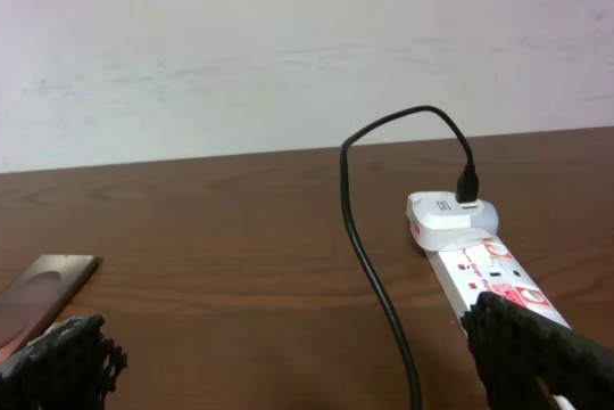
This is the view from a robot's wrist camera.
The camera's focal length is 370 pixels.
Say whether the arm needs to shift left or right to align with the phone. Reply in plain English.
Should be left.
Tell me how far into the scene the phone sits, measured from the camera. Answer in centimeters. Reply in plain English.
I'd estimate 34.9 cm.
